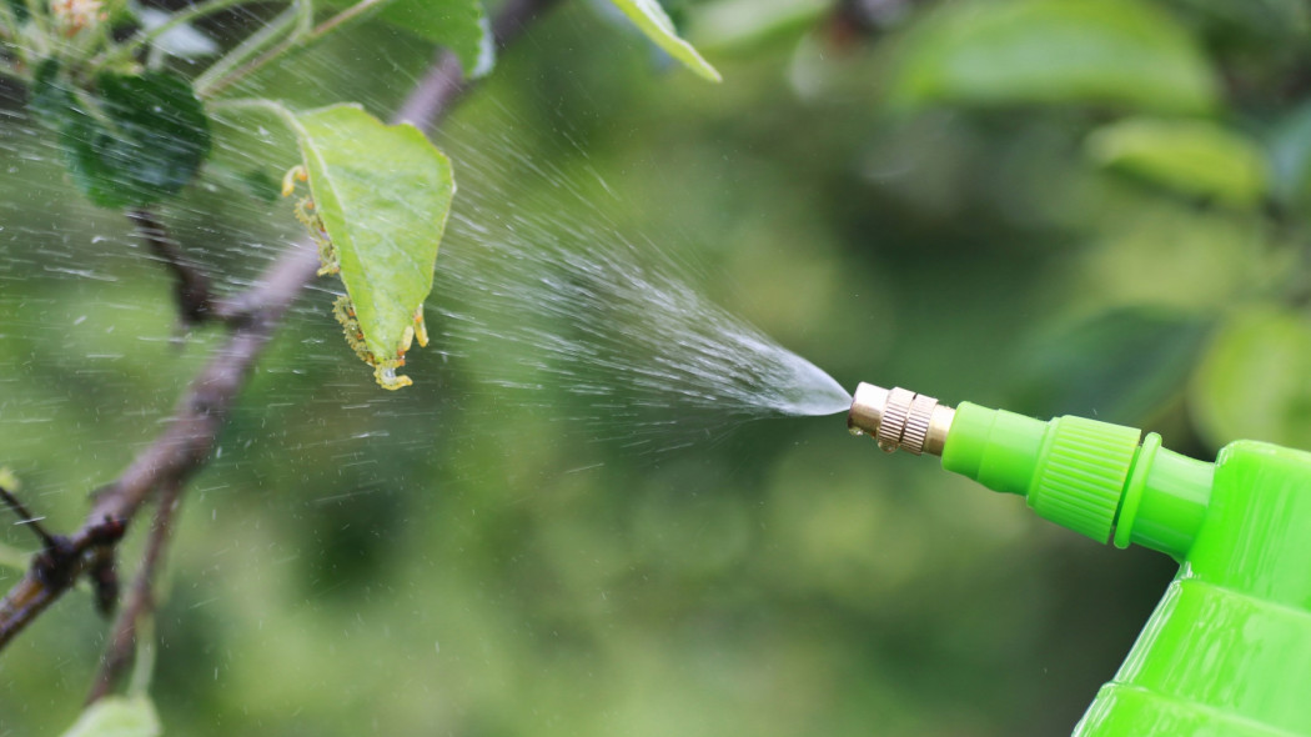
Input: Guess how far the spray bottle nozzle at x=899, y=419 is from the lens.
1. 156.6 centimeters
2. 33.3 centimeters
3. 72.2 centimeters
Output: 2
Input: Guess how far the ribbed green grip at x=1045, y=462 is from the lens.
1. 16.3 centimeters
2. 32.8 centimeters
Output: 2
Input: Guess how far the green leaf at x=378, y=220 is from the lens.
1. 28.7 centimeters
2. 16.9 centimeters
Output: 1
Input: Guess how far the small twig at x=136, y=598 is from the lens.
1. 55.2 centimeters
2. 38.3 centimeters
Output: 2
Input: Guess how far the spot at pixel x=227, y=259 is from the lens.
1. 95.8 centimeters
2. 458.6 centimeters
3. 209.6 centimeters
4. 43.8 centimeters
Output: 4
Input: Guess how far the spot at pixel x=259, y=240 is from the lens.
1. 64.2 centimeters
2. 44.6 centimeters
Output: 2
